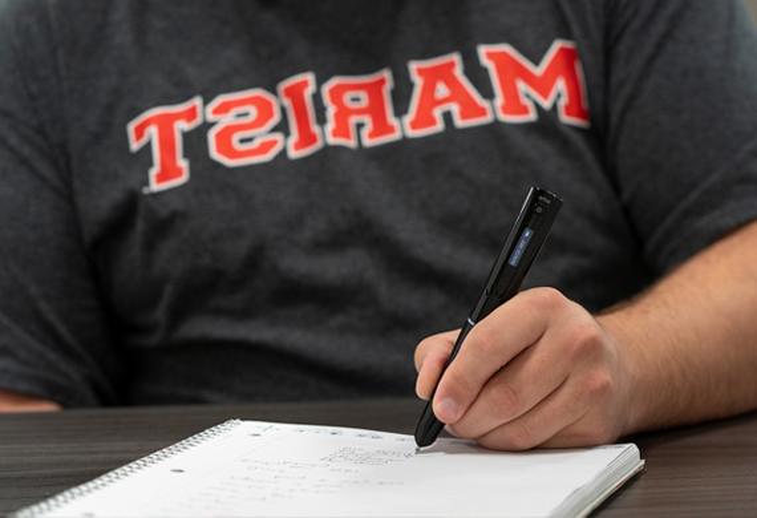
gripper aperture needed for the black pen at (501, 283), in m? Number only.

0.016

The black pen at (501, 283) — depth, in m? Number only.

0.847

The black pen at (501, 283) length, in m? Number only.

0.150

